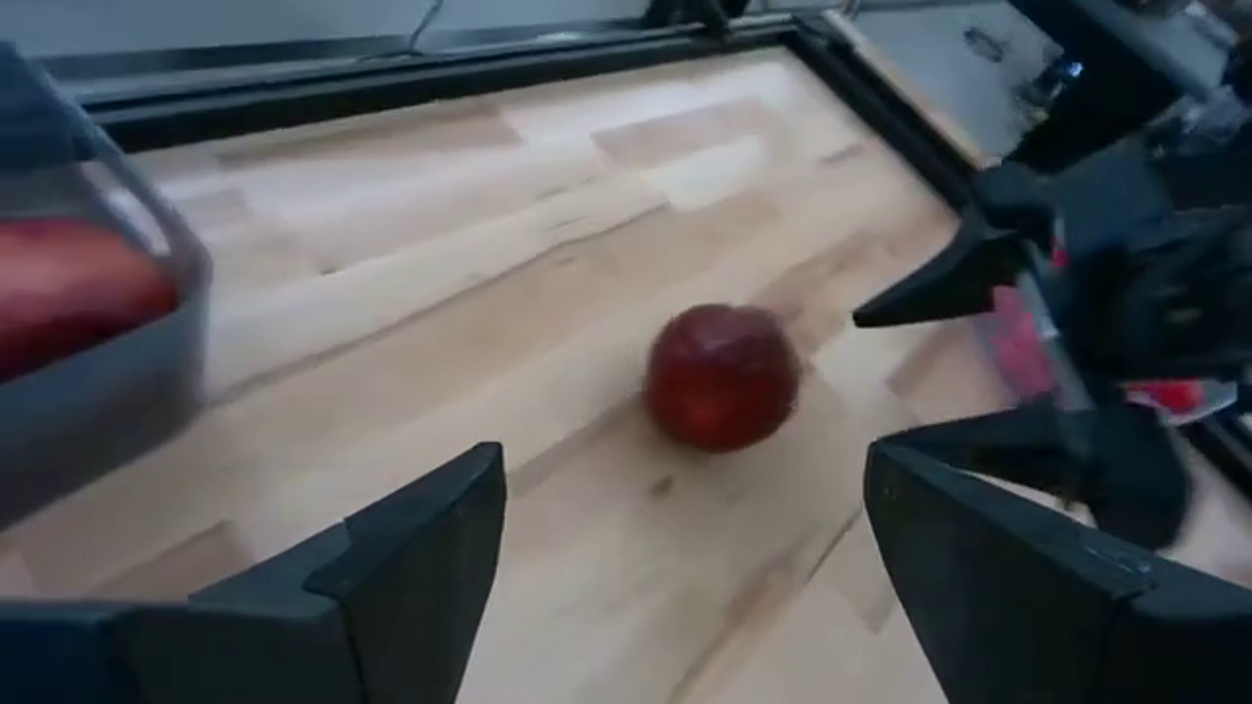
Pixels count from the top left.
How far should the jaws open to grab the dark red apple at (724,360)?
7.3 cm.

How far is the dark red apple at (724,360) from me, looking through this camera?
28.8 cm.

